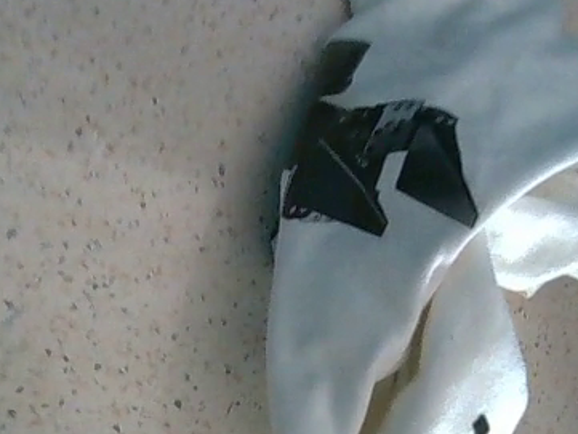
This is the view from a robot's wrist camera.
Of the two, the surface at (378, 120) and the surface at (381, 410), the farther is the surface at (378, 120).
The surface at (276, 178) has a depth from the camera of 0.299 m.
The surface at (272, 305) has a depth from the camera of 0.240 m.
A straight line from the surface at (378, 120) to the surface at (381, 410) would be 0.113 m long.
